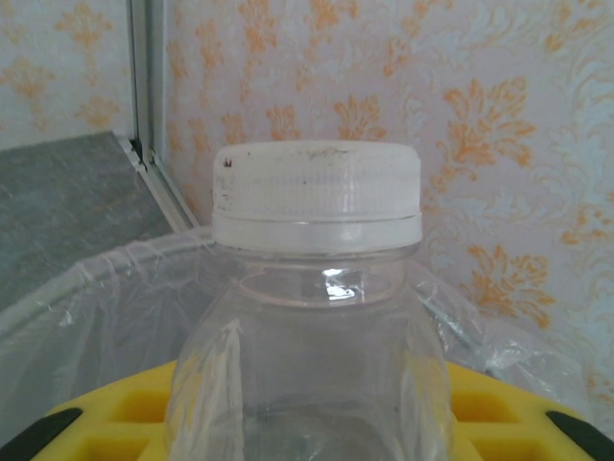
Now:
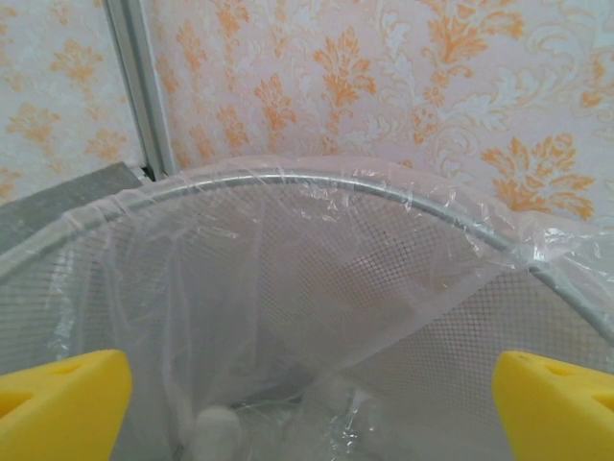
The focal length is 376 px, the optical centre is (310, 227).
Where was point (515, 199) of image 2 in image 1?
[487, 293]
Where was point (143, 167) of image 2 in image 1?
[131, 140]
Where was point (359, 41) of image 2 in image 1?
[380, 111]
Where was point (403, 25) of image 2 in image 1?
[425, 114]
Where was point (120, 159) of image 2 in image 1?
[109, 128]
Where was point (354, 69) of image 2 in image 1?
[370, 132]
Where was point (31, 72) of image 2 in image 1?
[33, 27]
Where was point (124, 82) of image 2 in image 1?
[130, 54]
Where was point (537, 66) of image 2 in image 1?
[533, 196]
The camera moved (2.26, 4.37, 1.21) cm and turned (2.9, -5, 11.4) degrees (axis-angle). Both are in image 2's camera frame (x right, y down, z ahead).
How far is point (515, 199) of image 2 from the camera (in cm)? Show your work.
Same point in image 1: (487, 293)
Lens distortion: small
Without the rotation = (487, 293) rotated by (-2.9, 5, -11.4) degrees = (543, 274)
Shift in y = 274 - 199 = 75 px
Pixels from centre = 274 - 227 = 47 px
Depth = (focal length * move down - pixels from centre * move ahead) / shift = (376 * 4.37 - 47 * 1.21) / 75 = (1643.12 - 56.87) / 75 = 1586.25 / 75 = 21.1 cm
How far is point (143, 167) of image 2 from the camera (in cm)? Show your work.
Same point in image 1: (131, 140)
Lens distortion: small
Without the rotation = (131, 140) rotated by (-2.9, 5, -11.4) degrees = (160, 195)
Shift in y = 195 - 167 = 28 px
Pixels from centre = 195 - 227 = -32 px
Depth = (focal length * move down - pixels from centre * move ahead) / shift = (376 * 4.37 - (-32) * 1.21) / 28 = (1643.12 - (-38.72)) / 28 = 1681.84 / 28 = 60.1 cm
